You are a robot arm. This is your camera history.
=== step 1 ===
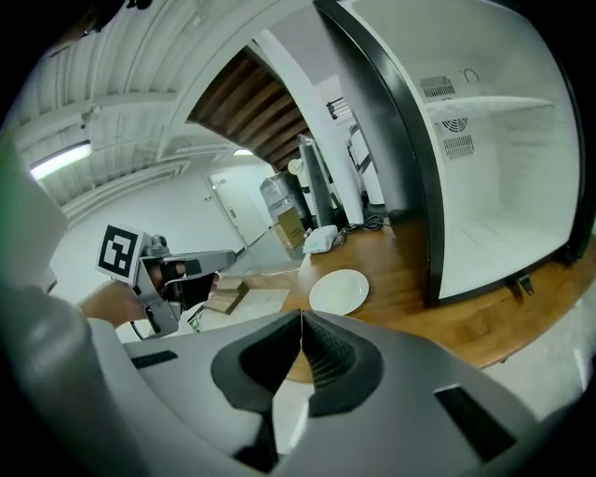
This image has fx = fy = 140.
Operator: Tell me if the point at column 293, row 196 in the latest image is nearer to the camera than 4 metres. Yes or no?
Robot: Yes
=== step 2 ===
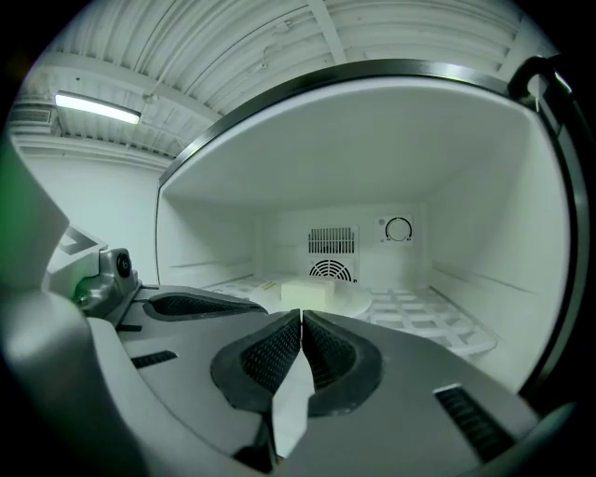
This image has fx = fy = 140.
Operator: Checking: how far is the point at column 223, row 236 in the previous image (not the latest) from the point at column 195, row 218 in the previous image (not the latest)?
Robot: 0.97 metres
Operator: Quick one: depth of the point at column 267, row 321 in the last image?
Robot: 0.08 metres
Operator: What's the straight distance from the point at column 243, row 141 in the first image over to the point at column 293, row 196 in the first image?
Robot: 1.84 metres
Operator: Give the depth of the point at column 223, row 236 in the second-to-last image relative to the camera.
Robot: 3.85 metres
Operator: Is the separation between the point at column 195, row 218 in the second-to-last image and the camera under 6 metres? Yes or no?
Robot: Yes
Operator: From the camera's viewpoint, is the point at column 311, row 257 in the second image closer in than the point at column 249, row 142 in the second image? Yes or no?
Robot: No
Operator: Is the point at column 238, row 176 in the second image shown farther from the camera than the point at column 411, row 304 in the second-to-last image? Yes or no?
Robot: No
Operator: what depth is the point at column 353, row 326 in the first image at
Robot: 0.07 metres
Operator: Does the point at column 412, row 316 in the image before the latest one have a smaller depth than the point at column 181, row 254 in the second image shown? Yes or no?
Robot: No
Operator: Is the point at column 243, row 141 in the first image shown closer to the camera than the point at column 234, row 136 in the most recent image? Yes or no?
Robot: No
